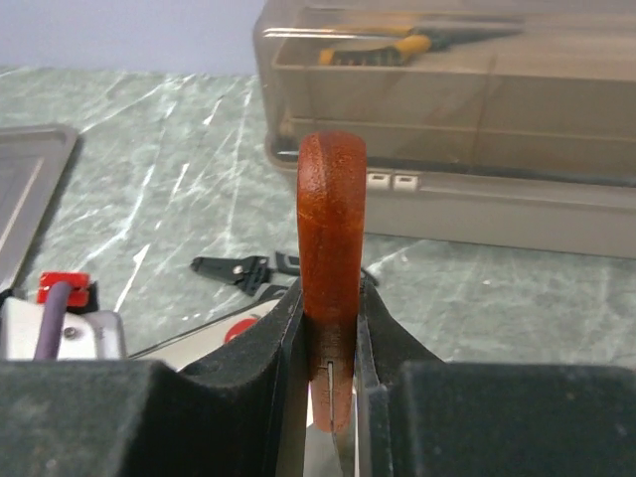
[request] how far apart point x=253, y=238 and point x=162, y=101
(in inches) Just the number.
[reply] 10
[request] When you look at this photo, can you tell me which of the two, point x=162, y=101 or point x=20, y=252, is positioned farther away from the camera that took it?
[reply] point x=162, y=101
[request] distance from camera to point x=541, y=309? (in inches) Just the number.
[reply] 14
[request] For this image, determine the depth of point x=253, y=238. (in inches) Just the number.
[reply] 17
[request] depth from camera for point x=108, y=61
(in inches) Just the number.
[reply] 25
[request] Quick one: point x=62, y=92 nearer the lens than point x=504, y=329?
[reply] No
